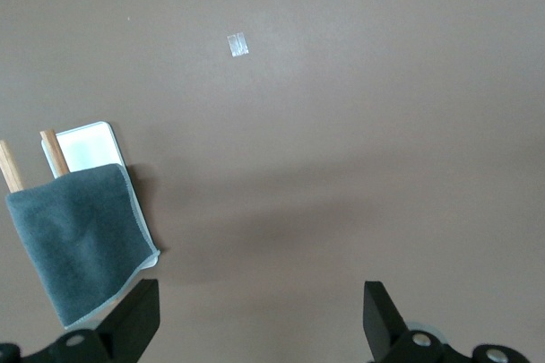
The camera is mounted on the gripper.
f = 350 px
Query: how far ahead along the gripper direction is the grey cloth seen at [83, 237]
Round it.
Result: 11 inches
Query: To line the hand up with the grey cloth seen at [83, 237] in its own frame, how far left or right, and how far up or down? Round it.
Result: 10 inches to the left and 3 inches down
